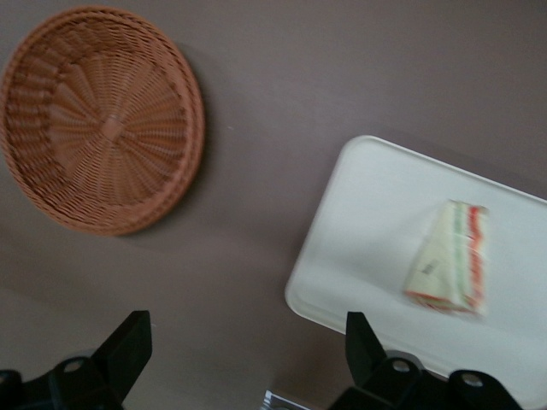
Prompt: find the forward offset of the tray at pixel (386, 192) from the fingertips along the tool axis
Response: 11.0 inches

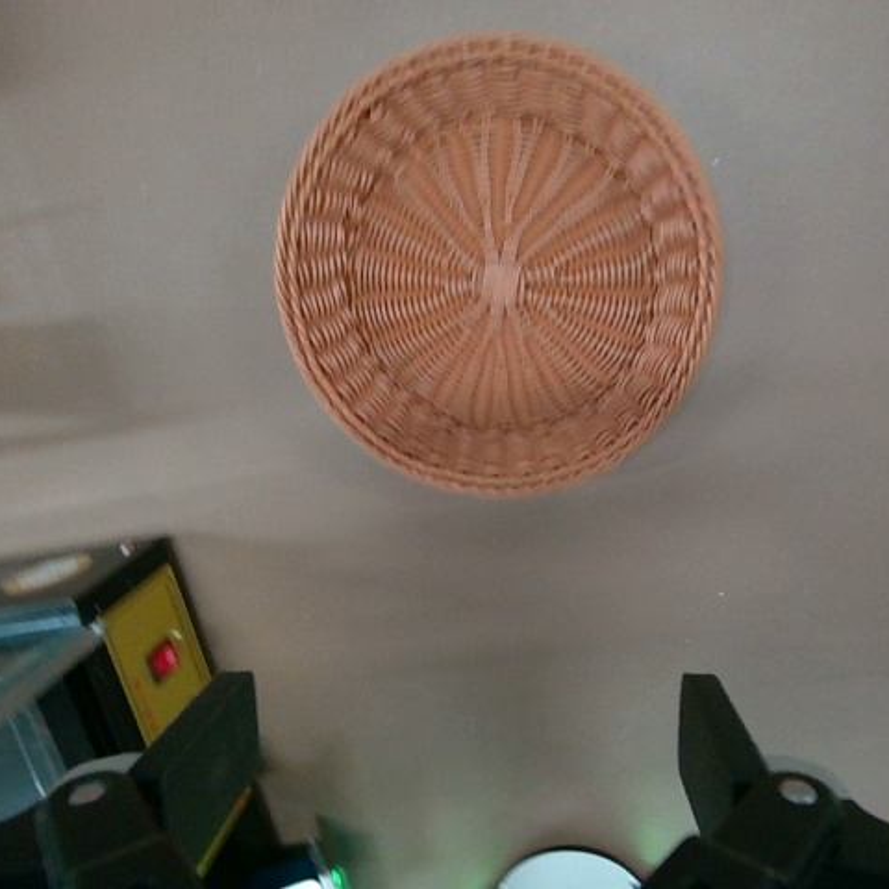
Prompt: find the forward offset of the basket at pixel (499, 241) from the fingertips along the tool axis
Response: 14.4 inches

